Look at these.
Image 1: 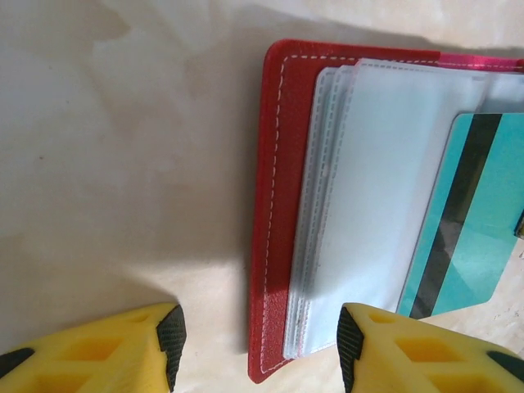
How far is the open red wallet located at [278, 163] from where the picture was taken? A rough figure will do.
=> 8 centimeters
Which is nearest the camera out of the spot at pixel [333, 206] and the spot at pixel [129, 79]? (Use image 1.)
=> the spot at pixel [129, 79]
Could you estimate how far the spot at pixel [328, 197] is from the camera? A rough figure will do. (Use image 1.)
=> 9 centimeters
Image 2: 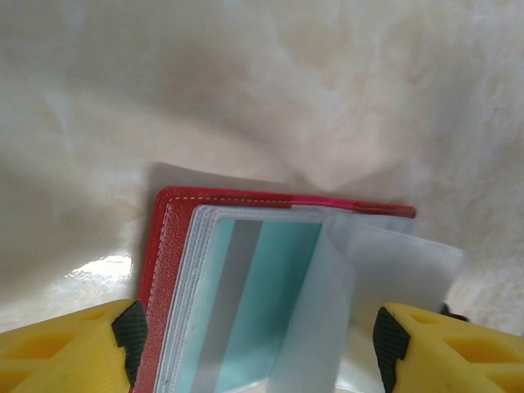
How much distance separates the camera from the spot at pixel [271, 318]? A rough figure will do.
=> 15 centimeters
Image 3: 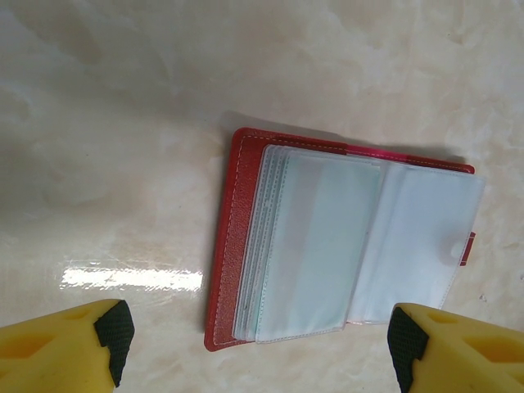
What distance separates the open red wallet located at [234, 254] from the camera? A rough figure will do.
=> 14 centimeters
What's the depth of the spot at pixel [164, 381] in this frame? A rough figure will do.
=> 16 centimeters
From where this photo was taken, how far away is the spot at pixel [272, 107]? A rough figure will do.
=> 14 centimeters
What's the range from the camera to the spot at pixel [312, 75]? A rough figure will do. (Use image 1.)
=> 7 centimeters
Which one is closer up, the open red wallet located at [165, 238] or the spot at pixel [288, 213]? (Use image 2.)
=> the open red wallet located at [165, 238]
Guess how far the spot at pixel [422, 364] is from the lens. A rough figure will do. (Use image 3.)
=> 8 centimeters
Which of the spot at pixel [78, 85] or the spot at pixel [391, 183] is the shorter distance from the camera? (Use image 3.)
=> the spot at pixel [78, 85]
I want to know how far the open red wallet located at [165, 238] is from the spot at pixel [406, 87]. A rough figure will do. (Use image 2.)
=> 13 centimeters
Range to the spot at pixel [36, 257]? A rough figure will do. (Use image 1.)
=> 7 centimeters
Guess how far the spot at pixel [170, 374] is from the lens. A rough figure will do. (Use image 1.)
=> 8 centimeters
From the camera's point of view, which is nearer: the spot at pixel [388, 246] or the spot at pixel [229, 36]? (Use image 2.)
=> the spot at pixel [229, 36]
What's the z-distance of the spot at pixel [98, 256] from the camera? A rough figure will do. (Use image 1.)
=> 7 centimeters
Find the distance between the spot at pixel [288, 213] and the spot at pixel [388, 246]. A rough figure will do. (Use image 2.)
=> 5 centimeters
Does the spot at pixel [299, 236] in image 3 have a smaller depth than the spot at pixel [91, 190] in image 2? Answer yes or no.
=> no
